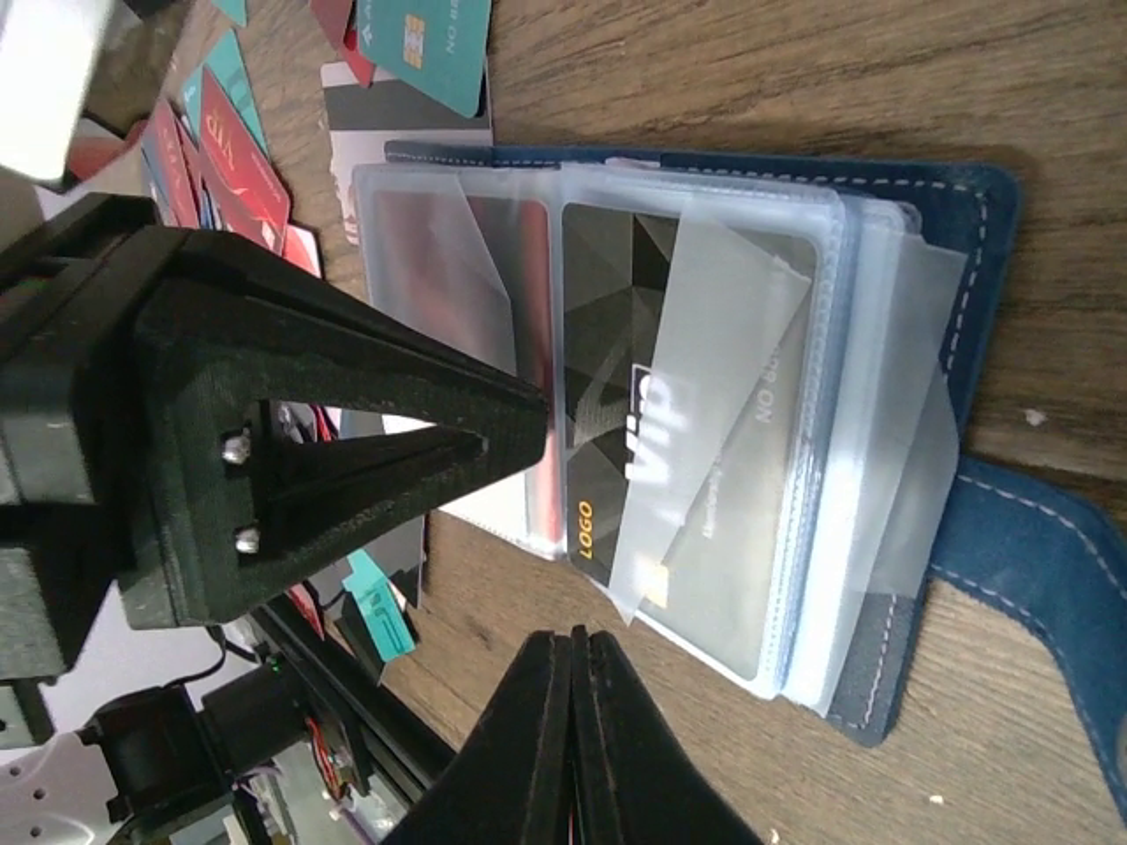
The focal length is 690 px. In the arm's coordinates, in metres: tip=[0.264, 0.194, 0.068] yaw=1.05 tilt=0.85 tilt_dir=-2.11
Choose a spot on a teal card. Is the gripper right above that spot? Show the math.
Teal card: pixel (428, 43)
Going straight down, the gripper lands at: (761, 546)
Gap right in the image ~ -0.107 m
Gap up in the image ~ 0.086 m
Image right, in the arm's axes = (cos(yaw), sin(yaw)) = (cos(1.05), sin(1.05)) = (0.498, 0.867)
Image up, in the arm's axes = (-sin(yaw), cos(yaw)) = (-0.867, 0.498)
Move = gap right * image right + gap up * image up = -0.107 * (0.498, 0.867) + 0.086 * (-0.867, 0.498) = (-0.128, -0.050) m
Target = tip + move = (0.264, 0.194) + (-0.128, -0.050) = (0.136, 0.144) m
Distance to move = sqrt((-0.128)**2 + (-0.050)**2) = 0.137 m
Lined up (within 0.02 m)? 0.137 >= 0.02, so no
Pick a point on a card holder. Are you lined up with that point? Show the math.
Card holder: pixel (1018, 571)
Going straight down, the gripper lands at: (761, 546)
Gap right in the image ~ 0.036 m
Gap up in the image ~ 0.009 m (as if seen from straight overhead; perspective puts the point's pixel below the landing spot)
Image right, in the arm's axes = (cos(yaw), sin(yaw)) = (cos(1.05), sin(1.05)) = (0.498, 0.867)
Image up, in the arm's axes = (-sin(yaw), cos(yaw)) = (-0.867, 0.498)
Move = gap right * image right + gap up * image up = 0.036 * (0.498, 0.867) + 0.009 * (-0.867, 0.498) = (0.010, 0.036) m
Target = tip + move = (0.264, 0.194) + (0.010, 0.036) = (0.274, 0.230) m
Distance to move = sqrt(0.010**2 + 0.036**2) = 0.037 m
Lined up (within 0.02 m)? 0.037 >= 0.02, so no
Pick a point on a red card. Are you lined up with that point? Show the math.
Red card: pixel (240, 175)
Going straight down, the gripper lands at: (761, 546)
Gap right in the image ~ -0.262 m
Gap up in the image ~ 0.048 m
Image right, in the arm's axes = (cos(yaw), sin(yaw)) = (cos(1.05), sin(1.05)) = (0.498, 0.867)
Image up, in the arm's axes = (-sin(yaw), cos(yaw)) = (-0.867, 0.498)
Move = gap right * image right + gap up * image up = -0.262 * (0.498, 0.867) + 0.048 * (-0.867, 0.498) = (-0.172, -0.203) m
Target = tip + move = (0.264, 0.194) + (-0.172, -0.203) = (0.092, -0.009) m
Distance to move = sqrt((-0.172)**2 + (-0.203)**2) = 0.266 m
Lined up (within 0.02 m)? 0.266 >= 0.02, so no
